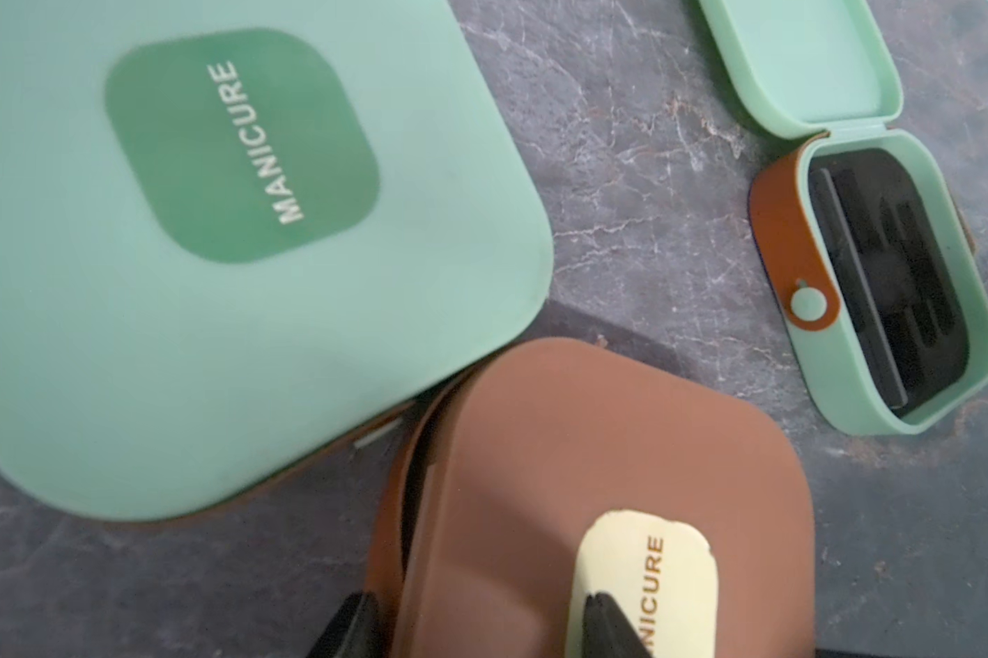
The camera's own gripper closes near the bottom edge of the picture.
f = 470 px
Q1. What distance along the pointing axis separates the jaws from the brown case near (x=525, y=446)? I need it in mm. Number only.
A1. 17

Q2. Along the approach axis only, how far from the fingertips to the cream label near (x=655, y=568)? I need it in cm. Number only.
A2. 1.0

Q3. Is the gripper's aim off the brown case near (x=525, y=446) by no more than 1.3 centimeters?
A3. No

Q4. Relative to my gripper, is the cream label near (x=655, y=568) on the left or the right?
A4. right

